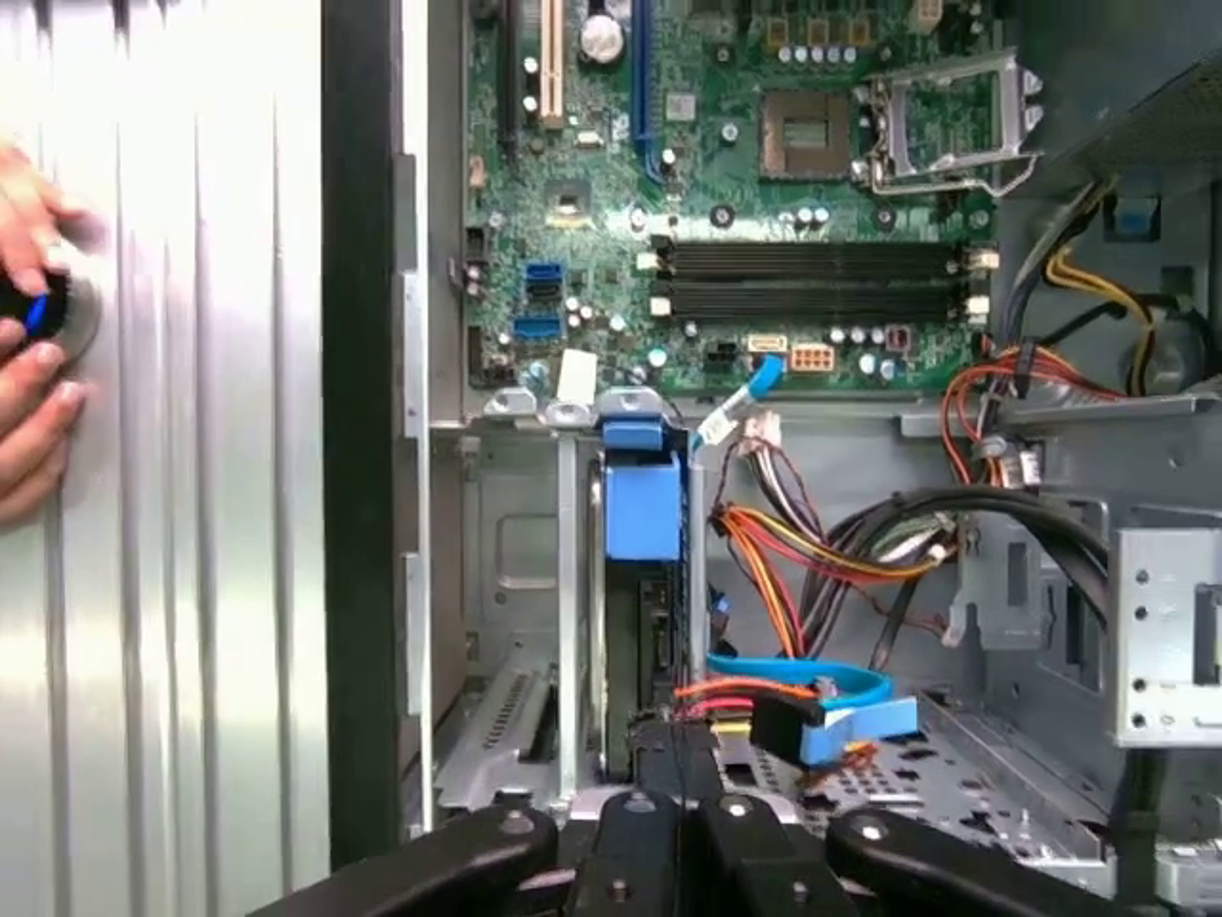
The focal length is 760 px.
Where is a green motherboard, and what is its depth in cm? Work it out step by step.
Position in the image: (673, 218)
Opposite edges: (468, 197), (988, 197)
Size in pixels = 988 - 468 = 520 px
Real size ~ 24.2 cm
Distance = focal length * real size / size in pixels = 760 * 24.2 / 520 = 35.4 cm
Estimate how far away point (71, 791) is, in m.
0.384
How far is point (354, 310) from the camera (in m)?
0.200
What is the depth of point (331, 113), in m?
0.198
